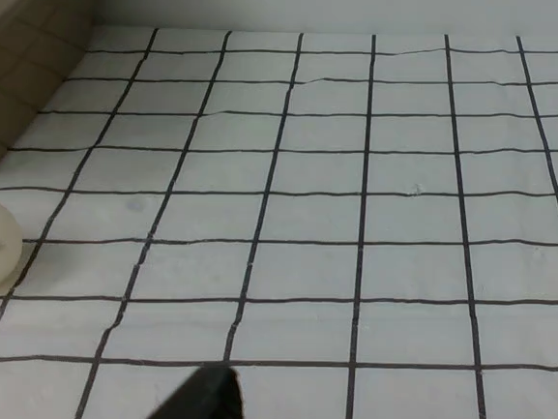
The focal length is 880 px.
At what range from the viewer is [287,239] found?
0.403 m

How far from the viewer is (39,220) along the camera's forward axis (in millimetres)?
429

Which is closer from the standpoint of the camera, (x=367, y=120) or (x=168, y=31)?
(x=367, y=120)

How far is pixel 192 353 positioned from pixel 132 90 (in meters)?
0.228

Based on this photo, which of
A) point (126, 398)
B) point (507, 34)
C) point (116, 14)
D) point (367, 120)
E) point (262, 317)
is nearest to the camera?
point (126, 398)

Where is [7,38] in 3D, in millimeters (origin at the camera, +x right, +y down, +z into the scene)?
(-130, -83, 449)

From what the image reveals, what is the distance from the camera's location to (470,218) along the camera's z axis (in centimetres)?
40.5

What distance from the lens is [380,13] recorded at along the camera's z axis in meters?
0.567

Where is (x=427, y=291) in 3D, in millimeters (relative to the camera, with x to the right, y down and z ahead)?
(63, 35, 366)

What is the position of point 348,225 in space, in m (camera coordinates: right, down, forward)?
(0.032, 0.008, 0.407)

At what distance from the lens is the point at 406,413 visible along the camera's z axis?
0.312 m

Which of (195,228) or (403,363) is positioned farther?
(195,228)

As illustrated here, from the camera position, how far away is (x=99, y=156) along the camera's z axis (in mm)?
472

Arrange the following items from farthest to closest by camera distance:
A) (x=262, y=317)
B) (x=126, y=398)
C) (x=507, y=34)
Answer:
(x=507, y=34)
(x=262, y=317)
(x=126, y=398)

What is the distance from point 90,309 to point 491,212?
0.184 metres

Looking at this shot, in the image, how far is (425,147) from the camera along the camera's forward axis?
0.459 metres

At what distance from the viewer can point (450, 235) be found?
0.396 m

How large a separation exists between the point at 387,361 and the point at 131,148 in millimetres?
205

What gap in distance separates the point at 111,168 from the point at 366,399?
0.203 m

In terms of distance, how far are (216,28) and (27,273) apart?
0.837 ft

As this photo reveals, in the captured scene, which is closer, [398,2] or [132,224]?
[132,224]

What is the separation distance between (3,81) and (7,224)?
101mm

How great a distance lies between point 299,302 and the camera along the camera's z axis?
36.7cm
